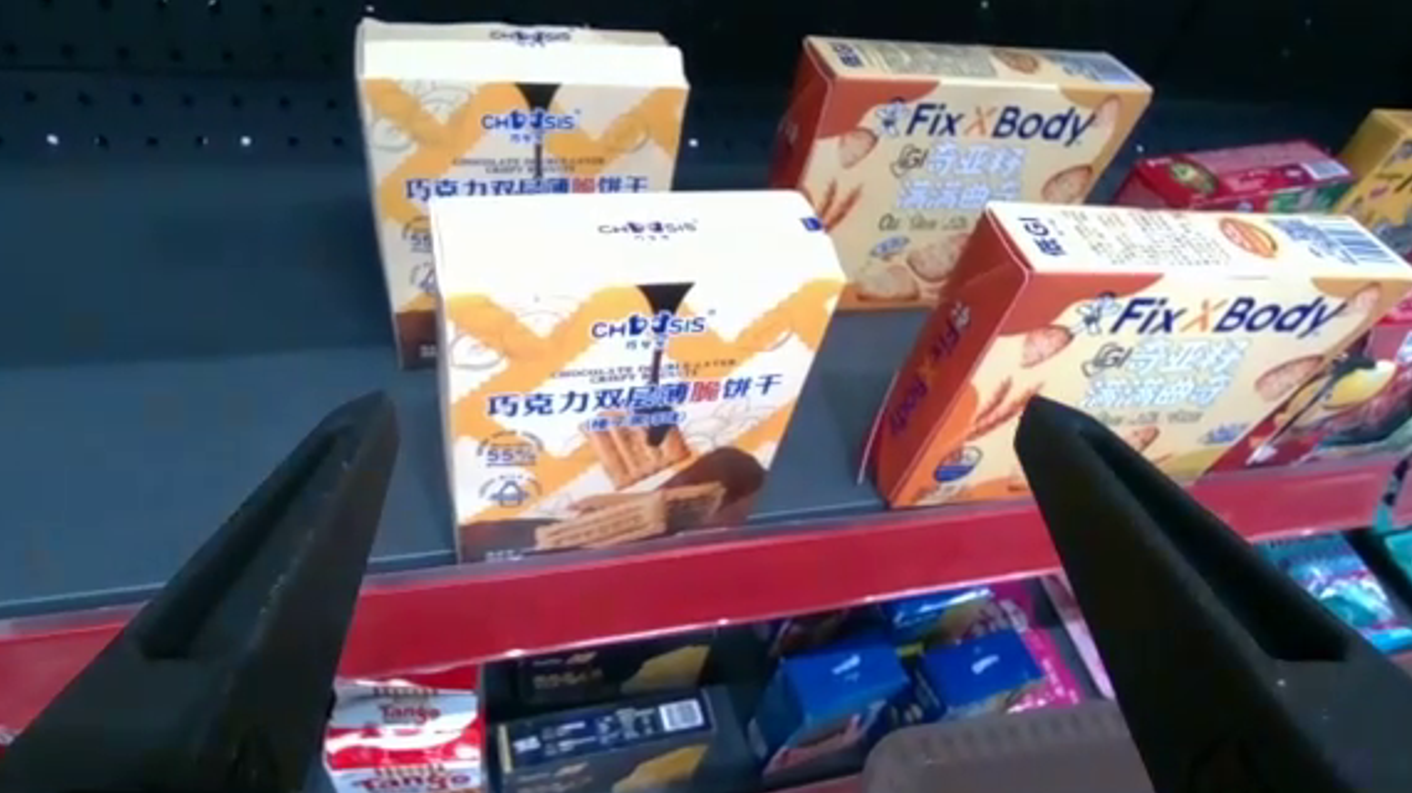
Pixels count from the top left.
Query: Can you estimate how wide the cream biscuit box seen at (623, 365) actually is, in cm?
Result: 11.8 centimeters, roughly.
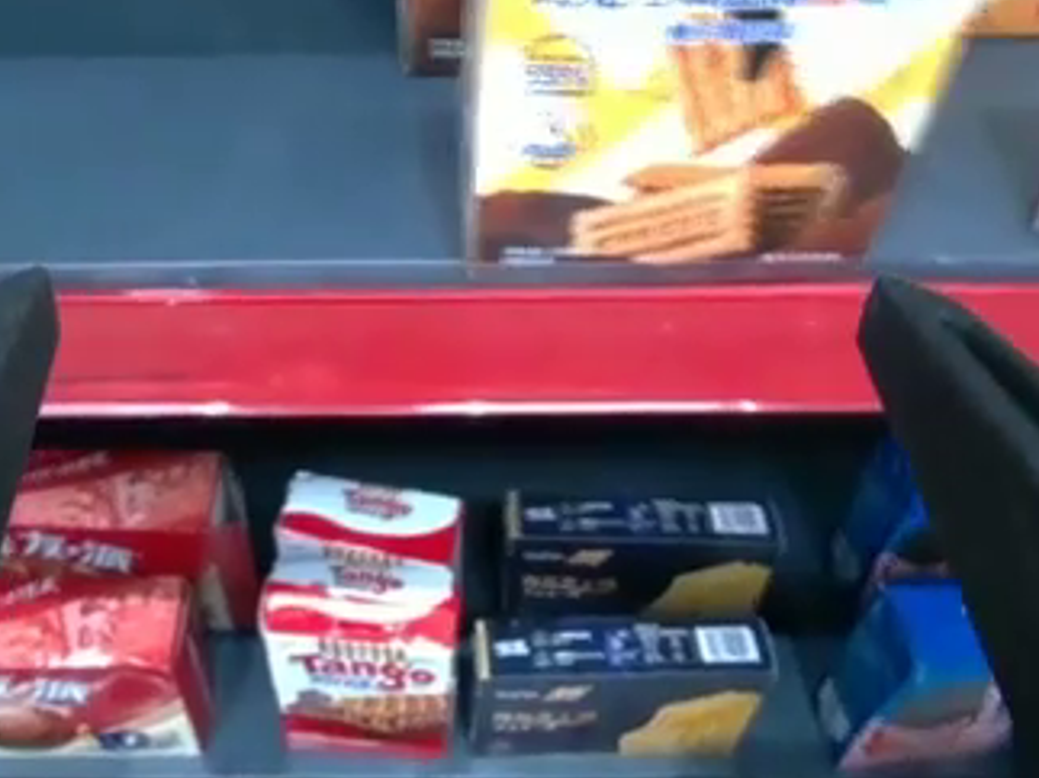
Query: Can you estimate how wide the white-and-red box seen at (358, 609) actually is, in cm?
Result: 10.0 centimeters, roughly.
